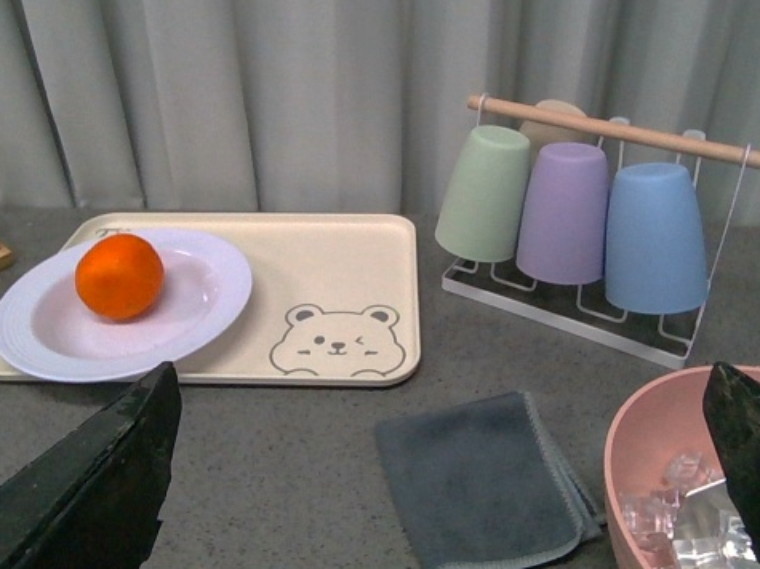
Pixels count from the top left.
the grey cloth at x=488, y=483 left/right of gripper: right
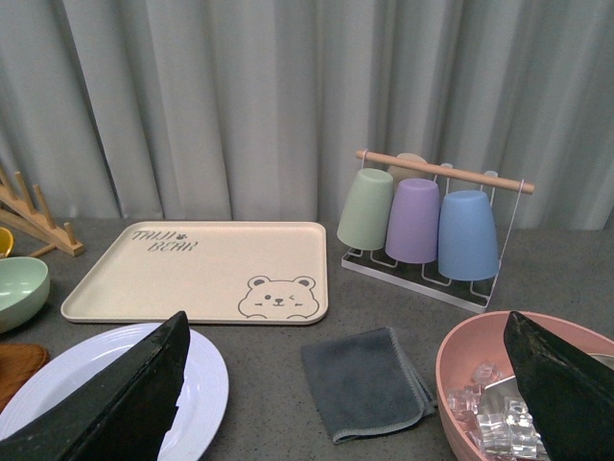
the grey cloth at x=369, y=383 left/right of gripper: right
